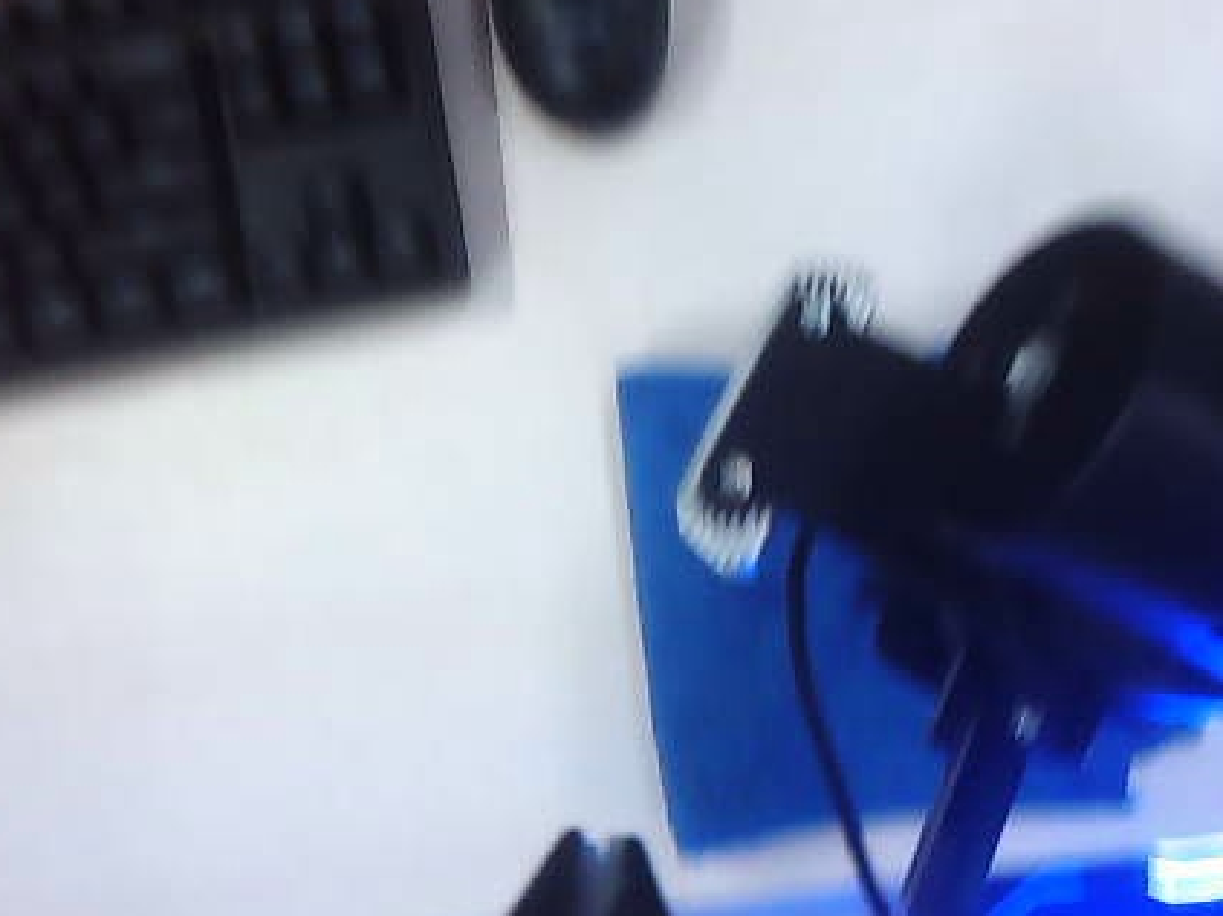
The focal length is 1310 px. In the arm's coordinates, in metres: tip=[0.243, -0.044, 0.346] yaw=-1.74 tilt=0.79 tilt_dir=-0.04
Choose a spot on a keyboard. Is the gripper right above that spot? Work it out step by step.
Keyboard: at (177, 148)
Spot straight below the gripper: (820, 734)
Offset right in the picture ~ -0.213 m
Offset up in the picture ~ 0.180 m
Picture right, in the arm's axes = (cos(yaw), sin(yaw)) = (cos(-1.74), sin(-1.74)) = (-0.168, -0.986)
Picture up, in the arm's axes = (-sin(yaw), cos(yaw)) = (0.986, -0.168)
Move = offset right * picture right + offset up * picture up = -0.213 * (-0.168, -0.986) + 0.180 * (0.986, -0.168) = (0.213, 0.180) m
New position = tip + move = (0.243, -0.044) + (0.213, 0.180) = (0.456, 0.136) m
Distance to move = sqrt(0.213**2 + 0.180**2) = 0.279 m
Lined up (within 0.02 m)? 0.279 >= 0.02, so no
